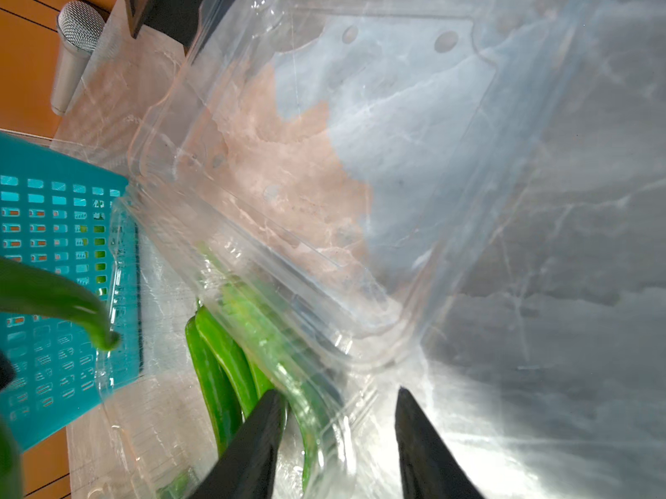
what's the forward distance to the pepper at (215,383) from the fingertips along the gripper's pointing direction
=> 4.9 centimeters
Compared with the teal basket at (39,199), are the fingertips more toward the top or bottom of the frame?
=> bottom
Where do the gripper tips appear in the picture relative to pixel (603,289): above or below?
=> below
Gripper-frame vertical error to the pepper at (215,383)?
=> down by 5.2 centimeters
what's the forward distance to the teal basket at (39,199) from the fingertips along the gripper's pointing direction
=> 14.8 centimeters
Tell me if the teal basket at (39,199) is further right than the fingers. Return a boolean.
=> false
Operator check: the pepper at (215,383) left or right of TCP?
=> left
